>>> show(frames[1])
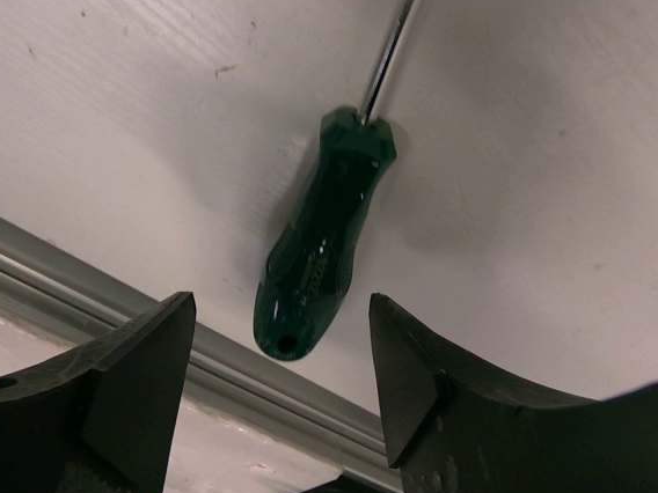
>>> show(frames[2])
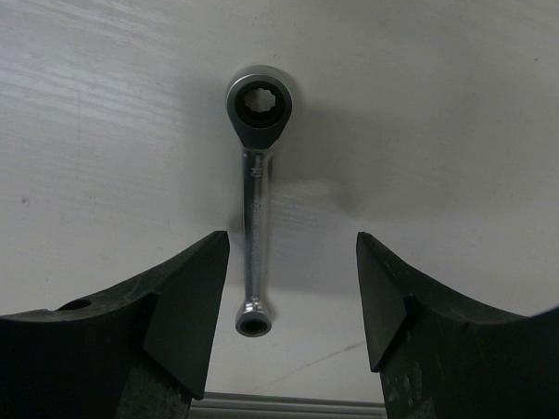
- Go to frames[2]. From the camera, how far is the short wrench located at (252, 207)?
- around 14.3 cm
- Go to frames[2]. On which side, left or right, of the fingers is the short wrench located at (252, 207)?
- left
